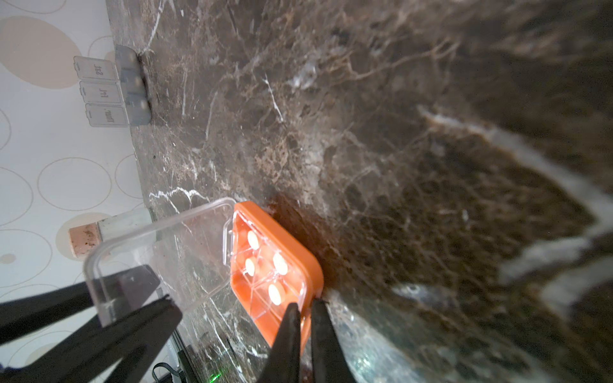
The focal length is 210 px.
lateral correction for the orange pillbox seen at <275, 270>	Left
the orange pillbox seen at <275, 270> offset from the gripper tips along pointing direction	2.7 centimeters
